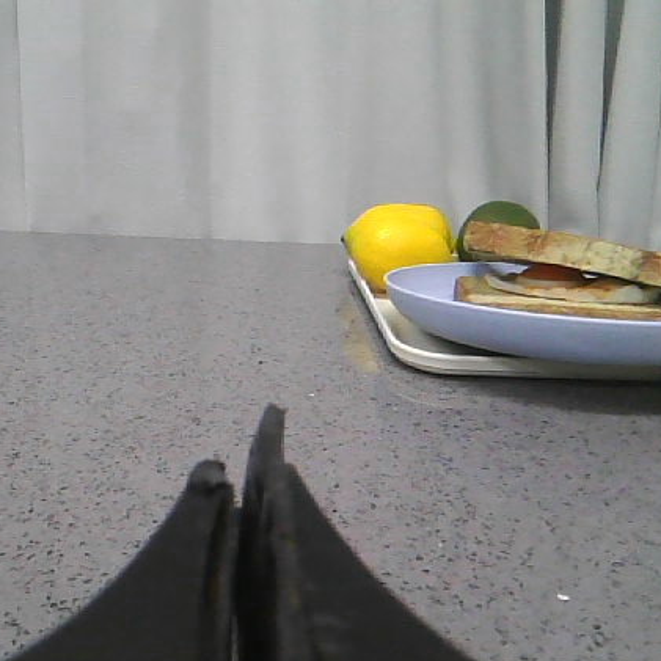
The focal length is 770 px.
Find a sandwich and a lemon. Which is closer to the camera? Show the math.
Sandwich: pixel (577, 275), depth ≈ 47.6 cm
Lemon: pixel (393, 236), depth ≈ 59.0 cm
Compare the depths: 47.6 < 59.0
Closer to the camera: sandwich
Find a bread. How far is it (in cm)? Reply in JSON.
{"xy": [493, 242], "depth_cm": 47.2}
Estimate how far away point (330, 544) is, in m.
0.089
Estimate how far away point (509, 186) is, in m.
0.768
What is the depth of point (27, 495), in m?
0.312
